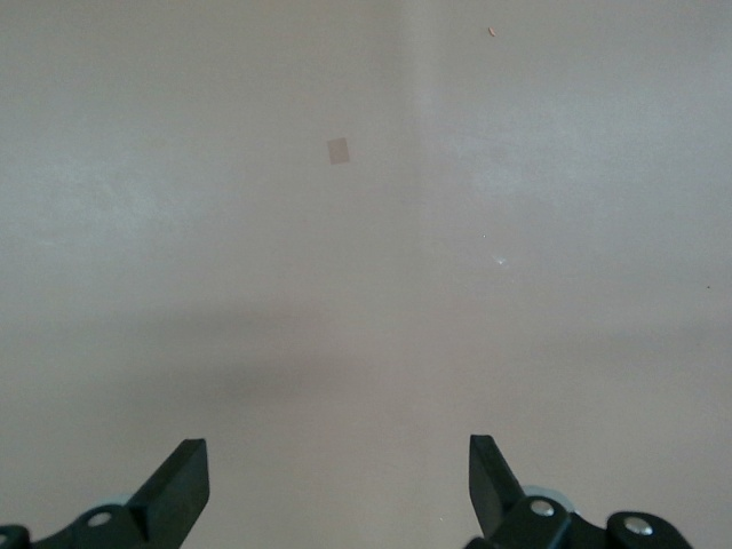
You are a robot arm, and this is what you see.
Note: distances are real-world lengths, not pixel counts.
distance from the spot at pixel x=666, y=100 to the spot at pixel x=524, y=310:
0.305 m
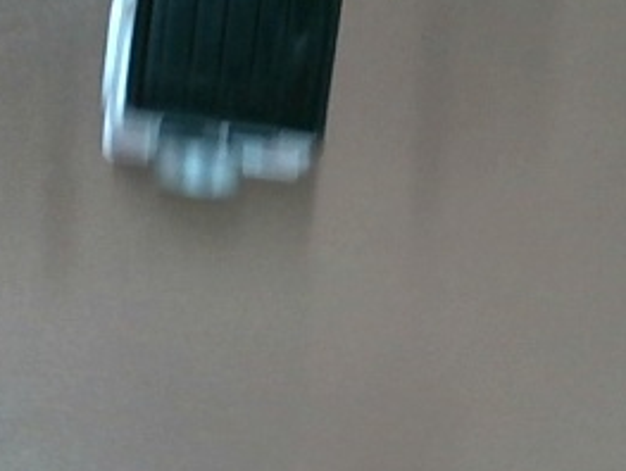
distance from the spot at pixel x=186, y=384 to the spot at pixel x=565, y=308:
0.109 m
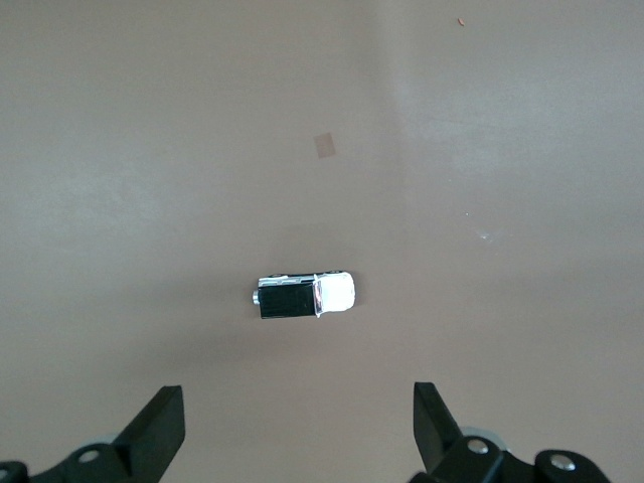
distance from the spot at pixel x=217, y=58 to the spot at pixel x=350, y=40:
0.173 m
